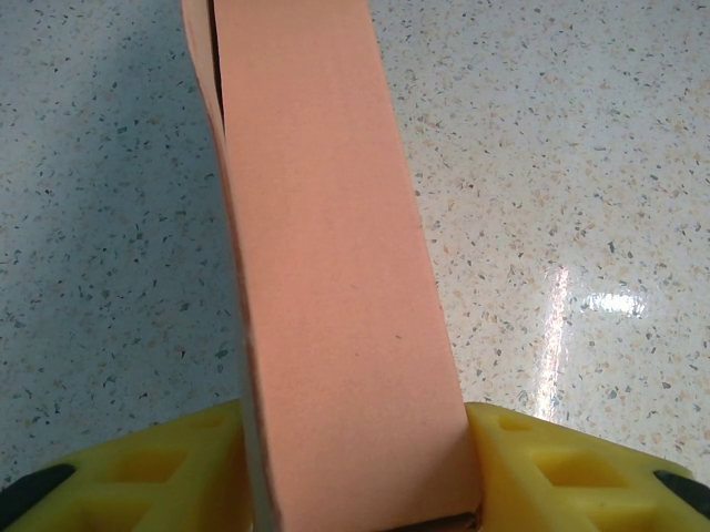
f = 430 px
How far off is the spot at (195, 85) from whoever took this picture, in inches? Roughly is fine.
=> 9 inches.
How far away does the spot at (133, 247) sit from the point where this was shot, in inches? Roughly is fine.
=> 8 inches.
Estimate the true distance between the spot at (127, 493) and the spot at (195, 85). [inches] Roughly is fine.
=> 8 inches.
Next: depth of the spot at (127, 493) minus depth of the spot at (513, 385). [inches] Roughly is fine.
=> -5 inches.
